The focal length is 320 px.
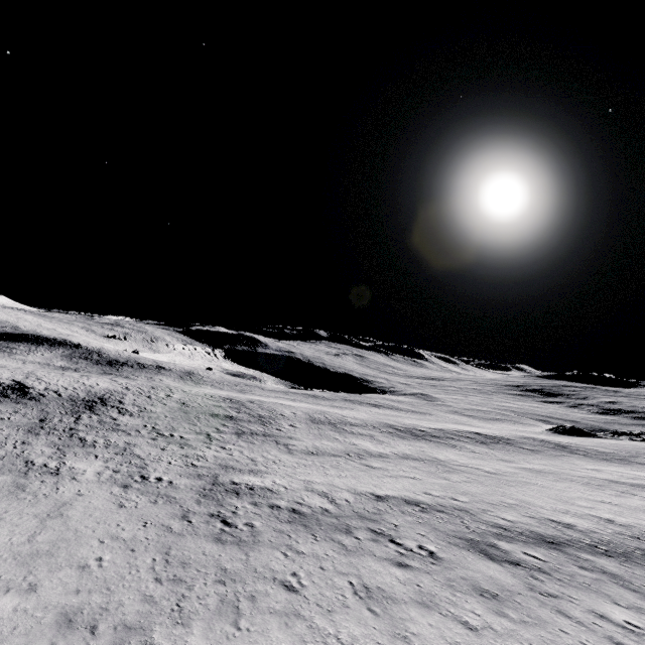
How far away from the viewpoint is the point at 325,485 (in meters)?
21.2

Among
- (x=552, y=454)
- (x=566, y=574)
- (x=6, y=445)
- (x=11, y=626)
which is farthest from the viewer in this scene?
(x=552, y=454)

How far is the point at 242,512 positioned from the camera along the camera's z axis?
16.0 m

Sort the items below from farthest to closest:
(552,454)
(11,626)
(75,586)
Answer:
1. (552,454)
2. (75,586)
3. (11,626)

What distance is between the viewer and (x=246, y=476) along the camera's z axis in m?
22.0

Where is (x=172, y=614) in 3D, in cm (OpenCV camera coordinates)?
(-411, 801, 886)

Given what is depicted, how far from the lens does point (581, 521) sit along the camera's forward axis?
58.5 ft

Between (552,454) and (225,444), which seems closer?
(225,444)

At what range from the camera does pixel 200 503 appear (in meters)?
16.8

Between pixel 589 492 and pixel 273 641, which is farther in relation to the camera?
pixel 589 492

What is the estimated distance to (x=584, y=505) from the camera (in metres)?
20.9

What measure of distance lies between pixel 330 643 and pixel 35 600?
834 cm

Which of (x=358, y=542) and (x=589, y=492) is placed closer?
(x=358, y=542)

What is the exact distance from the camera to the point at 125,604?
9.14 metres

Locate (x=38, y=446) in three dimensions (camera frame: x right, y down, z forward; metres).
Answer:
(-21.04, 9.23, 23.92)

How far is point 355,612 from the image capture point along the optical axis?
30.8ft

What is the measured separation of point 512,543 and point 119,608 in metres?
15.4

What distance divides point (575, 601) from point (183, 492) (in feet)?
59.0

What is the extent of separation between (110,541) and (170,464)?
11.4 meters

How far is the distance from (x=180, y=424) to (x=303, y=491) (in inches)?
812

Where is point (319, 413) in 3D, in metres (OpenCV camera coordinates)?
(-0.41, 14.66, 51.84)

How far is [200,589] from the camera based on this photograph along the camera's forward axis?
32.8ft

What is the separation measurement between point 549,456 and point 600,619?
37516 millimetres
